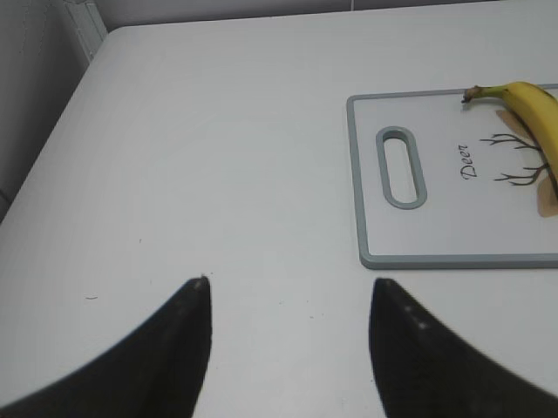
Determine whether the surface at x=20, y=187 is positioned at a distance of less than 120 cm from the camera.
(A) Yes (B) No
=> A
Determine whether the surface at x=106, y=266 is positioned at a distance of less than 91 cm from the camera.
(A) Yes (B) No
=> A
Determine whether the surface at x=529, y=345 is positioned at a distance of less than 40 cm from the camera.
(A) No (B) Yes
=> B
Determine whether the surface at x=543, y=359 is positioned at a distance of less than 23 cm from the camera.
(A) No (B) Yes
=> A
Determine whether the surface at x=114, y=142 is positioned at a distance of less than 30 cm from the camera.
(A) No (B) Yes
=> A
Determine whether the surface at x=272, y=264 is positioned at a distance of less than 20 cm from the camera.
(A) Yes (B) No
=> B
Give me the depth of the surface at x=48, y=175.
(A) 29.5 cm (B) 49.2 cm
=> B
